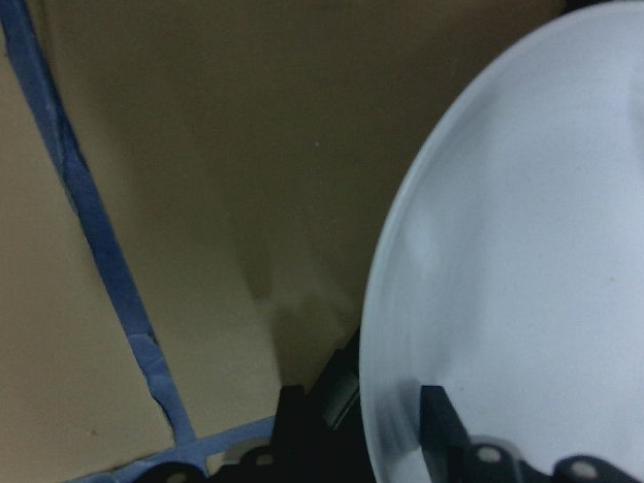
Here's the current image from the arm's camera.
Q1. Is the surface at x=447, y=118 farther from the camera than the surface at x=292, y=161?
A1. nope

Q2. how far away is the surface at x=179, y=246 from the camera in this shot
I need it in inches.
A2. 6.6 inches from the camera.

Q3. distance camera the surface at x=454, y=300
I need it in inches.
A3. I'd estimate 6.8 inches.

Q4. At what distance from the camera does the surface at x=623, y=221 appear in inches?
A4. Looks like 7.1 inches.

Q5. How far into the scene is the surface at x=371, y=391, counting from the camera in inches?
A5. Maybe 5.5 inches.

